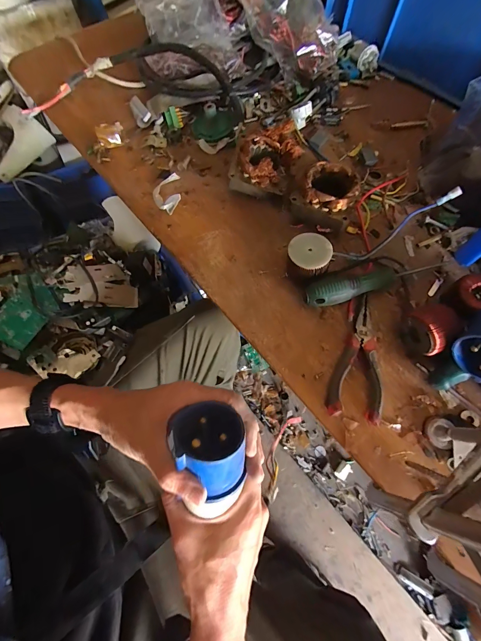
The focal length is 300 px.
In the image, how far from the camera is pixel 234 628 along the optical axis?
0.234 meters

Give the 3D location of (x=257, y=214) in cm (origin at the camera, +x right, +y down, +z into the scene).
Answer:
(2.5, -14.9, 42.1)

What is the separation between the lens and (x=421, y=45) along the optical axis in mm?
510

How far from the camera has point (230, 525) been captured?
0.821ft

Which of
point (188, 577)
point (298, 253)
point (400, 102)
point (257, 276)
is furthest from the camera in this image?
point (400, 102)

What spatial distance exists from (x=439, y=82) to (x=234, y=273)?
1.668 ft

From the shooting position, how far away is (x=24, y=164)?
0.911m

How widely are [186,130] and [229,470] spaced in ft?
1.672

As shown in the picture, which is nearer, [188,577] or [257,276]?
[188,577]

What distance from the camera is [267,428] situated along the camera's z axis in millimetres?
988

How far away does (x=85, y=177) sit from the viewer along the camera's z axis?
1031 mm

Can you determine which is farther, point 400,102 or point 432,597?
point 432,597

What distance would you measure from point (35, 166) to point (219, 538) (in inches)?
48.30

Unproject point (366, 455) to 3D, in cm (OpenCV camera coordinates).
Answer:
(13.0, 14.0, 30.9)

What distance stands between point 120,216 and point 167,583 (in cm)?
77.3

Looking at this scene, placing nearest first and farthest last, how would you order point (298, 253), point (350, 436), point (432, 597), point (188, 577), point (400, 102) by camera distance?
point (188, 577), point (350, 436), point (298, 253), point (400, 102), point (432, 597)

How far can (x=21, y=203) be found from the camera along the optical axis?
947mm

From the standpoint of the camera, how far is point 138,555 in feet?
1.221

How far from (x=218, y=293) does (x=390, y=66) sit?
0.556m

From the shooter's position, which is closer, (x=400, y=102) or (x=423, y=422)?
(x=423, y=422)

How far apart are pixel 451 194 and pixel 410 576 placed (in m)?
1.046

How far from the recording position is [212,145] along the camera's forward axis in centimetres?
47.8

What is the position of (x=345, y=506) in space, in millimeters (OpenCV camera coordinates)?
(320, 569, 913)
